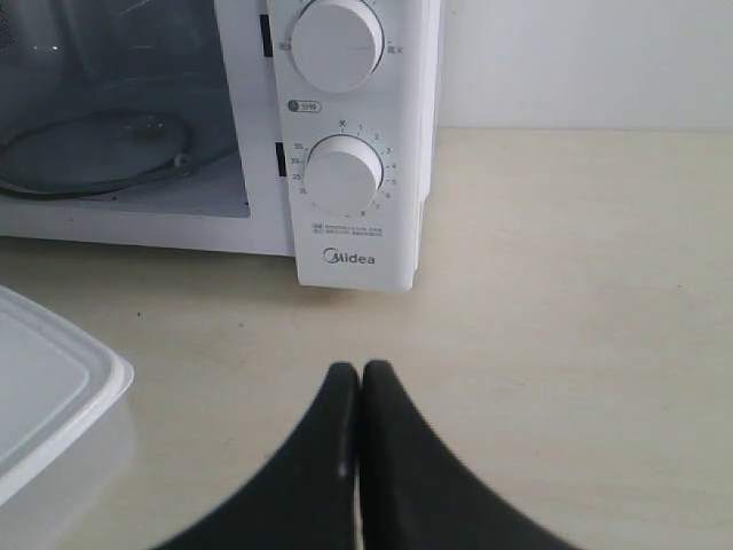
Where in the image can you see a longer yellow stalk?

Not in frame

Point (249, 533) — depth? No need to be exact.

About 0.06 metres

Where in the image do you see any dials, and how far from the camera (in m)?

(345, 172), 0.32 metres

